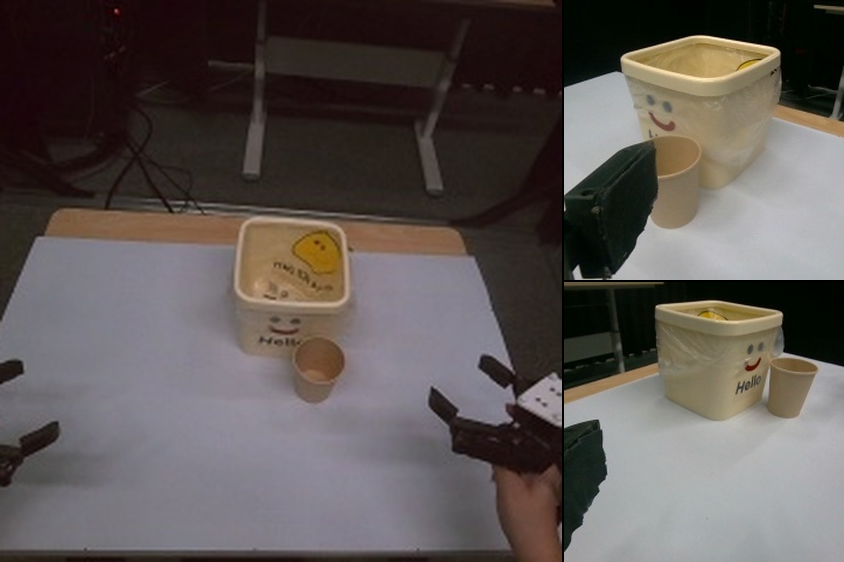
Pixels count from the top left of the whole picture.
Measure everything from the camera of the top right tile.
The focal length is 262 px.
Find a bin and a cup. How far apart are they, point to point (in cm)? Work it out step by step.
Bin: pixel (711, 102), depth ≈ 25.9 cm
Cup: pixel (676, 181), depth ≈ 24.2 cm
Gap in the image plane ≈ 8.1 cm
Depth gap = 25.9 − 24.2 = 1.7 cm
Total distance = √(gap in the image plane² + depth gap²) = √(8.1² + 1.7²) = 8.3 cm
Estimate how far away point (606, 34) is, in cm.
99.8
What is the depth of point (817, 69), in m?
2.014
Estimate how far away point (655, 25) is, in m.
1.230
